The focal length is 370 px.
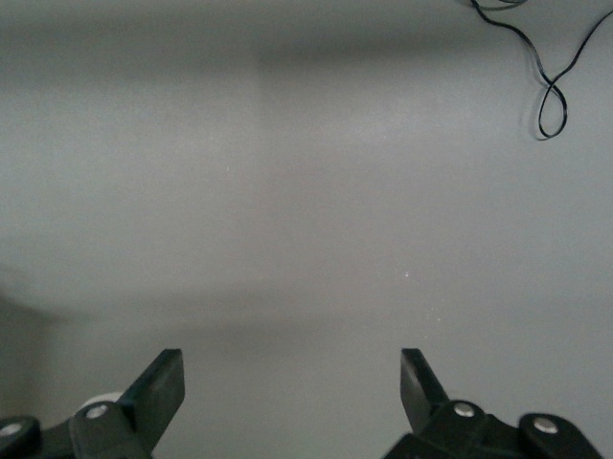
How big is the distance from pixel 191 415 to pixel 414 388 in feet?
1.95

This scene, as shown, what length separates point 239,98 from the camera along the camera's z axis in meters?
0.53

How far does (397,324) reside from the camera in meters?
0.57

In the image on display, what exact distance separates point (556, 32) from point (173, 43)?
532mm

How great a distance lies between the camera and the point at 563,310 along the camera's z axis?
1.833ft

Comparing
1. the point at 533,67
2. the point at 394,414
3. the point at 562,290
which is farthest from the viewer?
the point at 394,414

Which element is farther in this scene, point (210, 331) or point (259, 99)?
point (210, 331)

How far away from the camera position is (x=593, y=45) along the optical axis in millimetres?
502

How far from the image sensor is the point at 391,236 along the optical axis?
55.3 cm

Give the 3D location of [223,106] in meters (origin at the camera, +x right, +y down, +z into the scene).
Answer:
(-0.123, -0.180, 0.534)

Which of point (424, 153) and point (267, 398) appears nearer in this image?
point (424, 153)

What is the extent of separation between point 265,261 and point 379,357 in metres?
0.23

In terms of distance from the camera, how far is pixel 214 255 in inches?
22.35

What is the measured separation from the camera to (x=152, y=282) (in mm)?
579

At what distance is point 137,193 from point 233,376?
0.33 meters

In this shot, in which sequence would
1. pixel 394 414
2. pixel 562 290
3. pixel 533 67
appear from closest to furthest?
pixel 533 67 → pixel 562 290 → pixel 394 414

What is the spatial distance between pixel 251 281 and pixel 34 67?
44.6 centimetres

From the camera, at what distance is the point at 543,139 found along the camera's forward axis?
0.52 m

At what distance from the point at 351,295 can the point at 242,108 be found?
0.32 m

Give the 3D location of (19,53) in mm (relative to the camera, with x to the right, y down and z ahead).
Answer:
(-420, -259, 534)

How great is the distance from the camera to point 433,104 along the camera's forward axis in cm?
52.2

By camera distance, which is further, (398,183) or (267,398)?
(267,398)

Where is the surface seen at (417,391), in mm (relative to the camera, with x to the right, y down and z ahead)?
(37, 54, 125)
